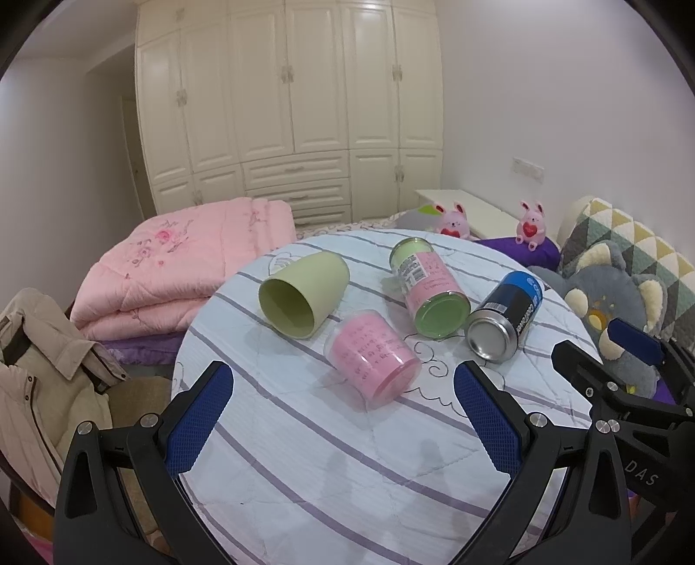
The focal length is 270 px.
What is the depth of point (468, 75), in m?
1.238
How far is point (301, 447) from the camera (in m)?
0.187
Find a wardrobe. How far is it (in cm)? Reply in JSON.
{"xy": [312, 104], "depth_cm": 155.7}
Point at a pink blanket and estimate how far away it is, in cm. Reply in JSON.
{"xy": [150, 285], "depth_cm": 69.6}
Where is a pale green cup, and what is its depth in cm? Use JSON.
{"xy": [307, 279], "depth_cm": 27.9}
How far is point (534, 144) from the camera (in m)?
0.959
